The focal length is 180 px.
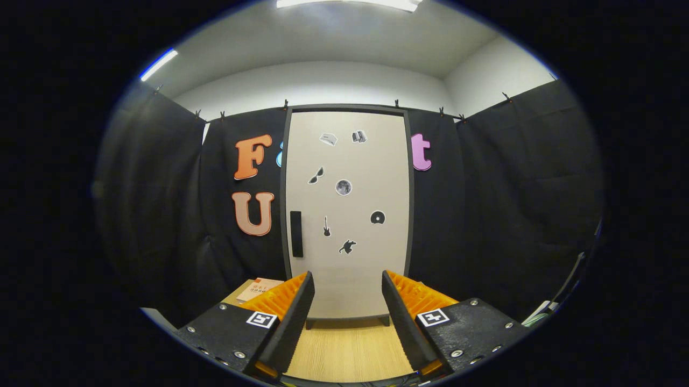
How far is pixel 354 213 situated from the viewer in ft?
1.515

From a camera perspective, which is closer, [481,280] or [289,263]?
[289,263]

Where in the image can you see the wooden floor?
[349, 349]

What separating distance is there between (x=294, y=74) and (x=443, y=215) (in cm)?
171.8

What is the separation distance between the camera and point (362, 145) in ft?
1.514

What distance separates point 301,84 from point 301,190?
1.206m

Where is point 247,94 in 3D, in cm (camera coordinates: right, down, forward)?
(-84.6, -101.5, 101.9)

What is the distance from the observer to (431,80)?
113.6cm

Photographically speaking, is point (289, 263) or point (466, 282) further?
point (466, 282)

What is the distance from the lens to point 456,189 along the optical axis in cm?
107.1

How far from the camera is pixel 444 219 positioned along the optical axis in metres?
1.080

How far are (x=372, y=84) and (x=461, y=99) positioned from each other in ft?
2.456

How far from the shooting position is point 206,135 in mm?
961

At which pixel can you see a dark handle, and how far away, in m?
(295,233), 0.439 m

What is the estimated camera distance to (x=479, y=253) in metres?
0.841

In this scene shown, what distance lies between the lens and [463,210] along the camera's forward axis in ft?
3.517

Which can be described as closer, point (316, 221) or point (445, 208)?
point (316, 221)

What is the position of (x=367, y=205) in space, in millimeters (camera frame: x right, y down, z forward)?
(48, 15, 463)

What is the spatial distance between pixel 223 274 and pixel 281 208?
991 millimetres
